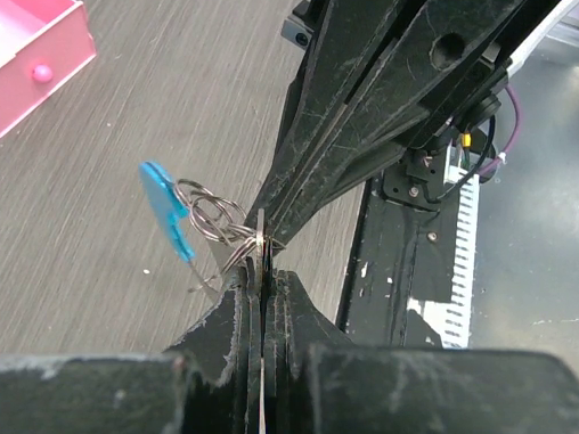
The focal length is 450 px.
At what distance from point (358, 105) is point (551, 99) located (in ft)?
1.983

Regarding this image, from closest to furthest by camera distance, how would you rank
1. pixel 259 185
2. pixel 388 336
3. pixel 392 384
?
pixel 392 384 < pixel 388 336 < pixel 259 185

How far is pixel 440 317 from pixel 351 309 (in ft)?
0.308

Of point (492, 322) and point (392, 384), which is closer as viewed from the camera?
point (392, 384)

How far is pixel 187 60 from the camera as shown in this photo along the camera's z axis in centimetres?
53.2

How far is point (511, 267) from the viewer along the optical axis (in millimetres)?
500

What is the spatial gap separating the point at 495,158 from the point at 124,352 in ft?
1.537

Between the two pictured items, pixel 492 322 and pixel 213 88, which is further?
pixel 213 88

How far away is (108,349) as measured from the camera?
389 mm

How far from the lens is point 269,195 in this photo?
0.140 metres

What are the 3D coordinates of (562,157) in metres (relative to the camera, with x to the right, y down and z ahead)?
(0.349, -0.076, 0.578)

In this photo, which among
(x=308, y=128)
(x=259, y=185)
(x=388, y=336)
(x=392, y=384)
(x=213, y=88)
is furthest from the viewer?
(x=213, y=88)

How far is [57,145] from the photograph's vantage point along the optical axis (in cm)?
45.7

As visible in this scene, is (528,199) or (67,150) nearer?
(67,150)

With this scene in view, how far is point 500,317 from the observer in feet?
1.552

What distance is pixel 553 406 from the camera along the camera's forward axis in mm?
32

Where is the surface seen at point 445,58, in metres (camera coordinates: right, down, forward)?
(0.043, -0.044, 0.126)

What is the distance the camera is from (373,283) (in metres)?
0.462

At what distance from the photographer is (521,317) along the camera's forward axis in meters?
0.477

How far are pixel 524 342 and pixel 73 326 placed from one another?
445mm

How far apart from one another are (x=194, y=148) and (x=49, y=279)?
7.69 inches

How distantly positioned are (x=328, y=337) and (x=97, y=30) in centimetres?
55.5

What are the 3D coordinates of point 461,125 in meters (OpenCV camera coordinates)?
(0.169, -0.090, 0.447)
